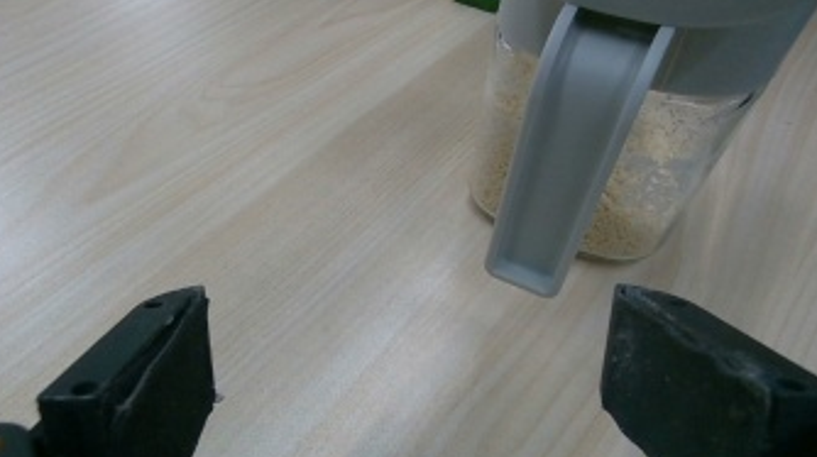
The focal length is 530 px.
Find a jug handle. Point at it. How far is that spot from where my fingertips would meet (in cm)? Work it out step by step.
Where the fingertips would meet: pixel (412, 311), depth ~ 11.4 cm
Jug handle: pixel (602, 50), depth ~ 11.2 cm
Ahead = object depth - fingertip depth = 11.2 - 11.4 = -0.2 cm
Right of the fingertips ~ 4.0 cm
Down from the fingertips ~ -5.6 cm
Straight-line distance = sqrt(ahead**2 + right**2 + down**2) = sqrt((-0.2)**2 + 4.0**2 + (-5.6)**2) = 6.9 cm
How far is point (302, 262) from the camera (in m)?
0.188
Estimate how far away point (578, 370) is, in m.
0.161
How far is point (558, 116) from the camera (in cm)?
12.0
